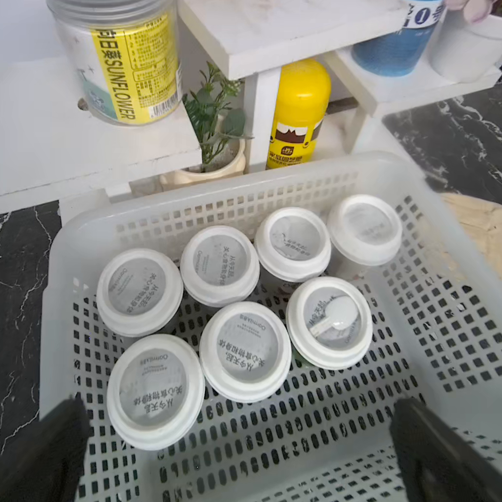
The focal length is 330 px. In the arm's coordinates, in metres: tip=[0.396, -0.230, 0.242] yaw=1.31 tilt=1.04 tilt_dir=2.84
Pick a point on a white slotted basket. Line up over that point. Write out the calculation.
White slotted basket: pixel (283, 462)
Going straight down, the gripper lands at: (225, 442)
Error right in the image ≈ 0.051 m
Error up in the image ≈ -0.013 m
Image right, in the arm's axes = (cos(yaw), sin(yaw)) = (cos(1.31), sin(1.31)) = (0.258, 0.966)
Image up, in the arm's axes = (-sin(yaw), cos(yaw)) = (-0.966, 0.258)
Move = error right × image right + error up × image up = 0.051 × (0.258, 0.966) + (-0.013) × (-0.966, 0.258) = (0.026, 0.046) m
Goal = tip + move = (0.396, -0.230) + (0.026, 0.046) = (0.422, -0.184) m
Distance to move = √(0.026² + 0.046²) = 0.053 m
Lined up already (within 0.02 m)? 0.053 ≥ 0.02, so no
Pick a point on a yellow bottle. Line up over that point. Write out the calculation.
Yellow bottle: pixel (303, 96)
Going straight down, the gripper lands at: (225, 442)
Error right in the image ≈ 0.071 m
Error up in the image ≈ 0.287 m
Image right, in the arm's axes = (cos(yaw), sin(yaw)) = (cos(1.31), sin(1.31)) = (0.258, 0.966)
Image up, in the arm's axes = (-sin(yaw), cos(yaw)) = (-0.966, 0.258)
Move = error right × image right + error up × image up = 0.071 × (0.258, 0.966) + 0.287 × (-0.966, 0.258) = (-0.259, 0.143) m
Goal = tip + move = (0.396, -0.230) + (-0.259, 0.143) = (0.137, -0.087) m
Distance to move = √((-0.259)² + 0.143²) = 0.296 m
Lined up already (within 0.02 m)? 0.296 ≥ 0.02, so no
